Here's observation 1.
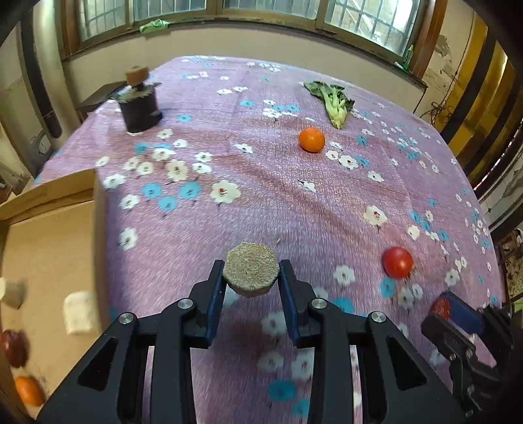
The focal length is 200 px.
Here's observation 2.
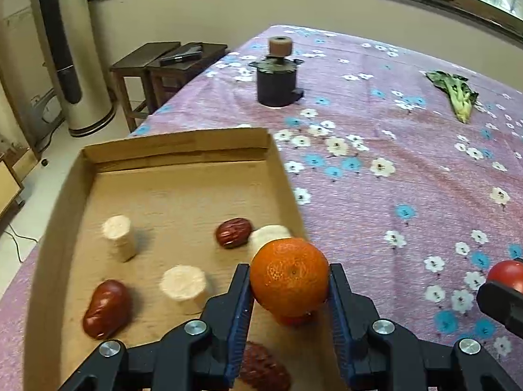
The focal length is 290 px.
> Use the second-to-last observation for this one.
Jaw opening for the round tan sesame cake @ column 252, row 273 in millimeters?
29mm
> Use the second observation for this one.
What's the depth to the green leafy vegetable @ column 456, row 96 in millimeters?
434mm
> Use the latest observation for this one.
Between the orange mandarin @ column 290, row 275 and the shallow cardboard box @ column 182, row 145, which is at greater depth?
the shallow cardboard box
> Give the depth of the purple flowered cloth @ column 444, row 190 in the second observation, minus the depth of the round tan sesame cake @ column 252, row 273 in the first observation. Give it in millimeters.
194mm
